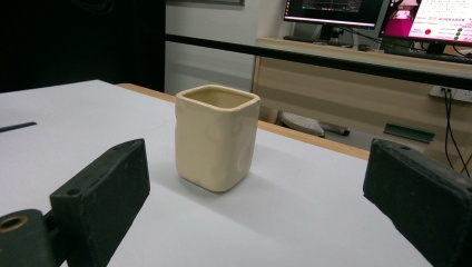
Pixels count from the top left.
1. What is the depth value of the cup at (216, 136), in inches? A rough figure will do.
Looks like 10 inches.
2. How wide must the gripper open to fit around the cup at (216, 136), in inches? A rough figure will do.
Just about 4 inches.
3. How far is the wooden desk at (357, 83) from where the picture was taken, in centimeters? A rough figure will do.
It's about 125 centimeters away.
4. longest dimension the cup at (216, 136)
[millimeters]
135 millimeters or so.
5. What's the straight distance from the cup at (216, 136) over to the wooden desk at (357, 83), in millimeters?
Close to 1226 millimeters.
